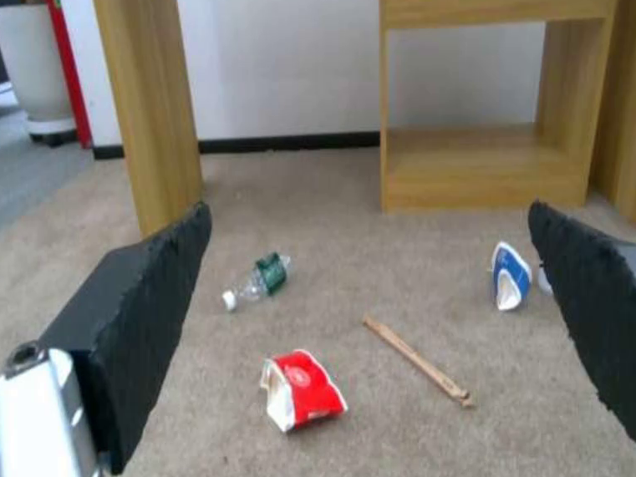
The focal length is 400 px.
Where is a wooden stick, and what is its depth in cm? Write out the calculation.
Pixel: (460, 394)
Edges: (364, 318), (472, 404)
Size in the image = √((472 − 364)² + (404 − 318)²) = 138 px
Physical size ≈ 24.8 cm
Depth = focal length × physical size ÷ size in the image = 400 × 24.8 ÷ 138 = 71.9 cm
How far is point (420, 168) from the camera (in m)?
1.210
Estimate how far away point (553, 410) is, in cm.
64.6
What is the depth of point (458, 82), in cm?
154.1
